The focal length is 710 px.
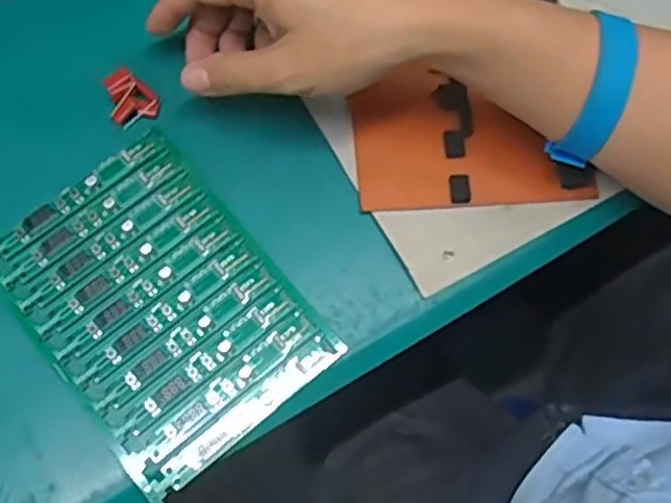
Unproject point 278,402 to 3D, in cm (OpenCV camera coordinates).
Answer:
(-2.9, 7.7, 36.1)

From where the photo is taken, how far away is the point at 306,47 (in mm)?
338

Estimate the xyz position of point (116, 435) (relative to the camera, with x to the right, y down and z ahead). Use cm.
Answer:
(-10.9, 9.2, 34.8)

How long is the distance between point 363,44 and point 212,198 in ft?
0.384

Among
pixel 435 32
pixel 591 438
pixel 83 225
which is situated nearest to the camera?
pixel 435 32

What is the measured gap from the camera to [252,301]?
1.218 ft

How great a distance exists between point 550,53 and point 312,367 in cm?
19.2

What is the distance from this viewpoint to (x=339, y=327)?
0.374 metres

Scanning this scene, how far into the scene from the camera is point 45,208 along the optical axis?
0.376 meters

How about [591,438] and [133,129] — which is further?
[591,438]

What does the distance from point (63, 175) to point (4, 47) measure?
0.305 feet

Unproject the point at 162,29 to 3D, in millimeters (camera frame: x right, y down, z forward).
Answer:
(-95, -122, 385)

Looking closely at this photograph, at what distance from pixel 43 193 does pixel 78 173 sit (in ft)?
0.072

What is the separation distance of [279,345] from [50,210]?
144mm

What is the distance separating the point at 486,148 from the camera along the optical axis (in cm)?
40.2

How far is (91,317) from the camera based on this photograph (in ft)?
1.189

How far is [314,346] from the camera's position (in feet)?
1.212

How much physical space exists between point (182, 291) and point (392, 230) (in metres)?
0.117

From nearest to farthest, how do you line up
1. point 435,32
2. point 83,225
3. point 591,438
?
point 435,32 → point 83,225 → point 591,438

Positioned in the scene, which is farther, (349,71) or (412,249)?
(412,249)

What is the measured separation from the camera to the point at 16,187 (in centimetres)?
38.6

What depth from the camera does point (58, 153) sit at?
0.394m

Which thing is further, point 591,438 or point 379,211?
point 591,438
